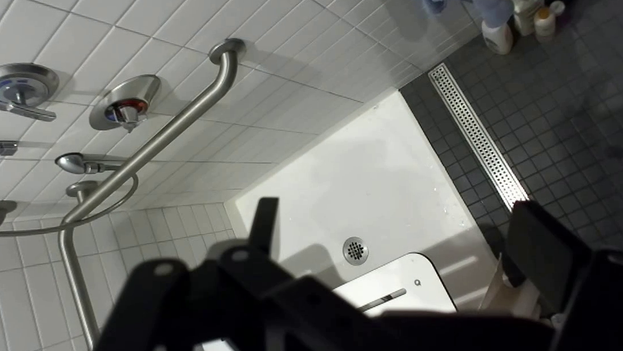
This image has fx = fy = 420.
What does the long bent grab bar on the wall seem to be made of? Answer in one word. Metal
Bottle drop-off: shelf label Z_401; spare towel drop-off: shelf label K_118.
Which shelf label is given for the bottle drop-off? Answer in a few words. Shelf label Z_401
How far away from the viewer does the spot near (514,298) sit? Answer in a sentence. The z-distance from the camera to the spot near (514,298) is 1.24 metres.
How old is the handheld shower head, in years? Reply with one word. Unknown
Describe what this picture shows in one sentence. A tilted view of a shower area with white wall tiles, a grab bar, a white shower floor with a round drain, dark floor tiles with a long drain grate, and some bottles near the wall, partly blocked by a dark gripper.
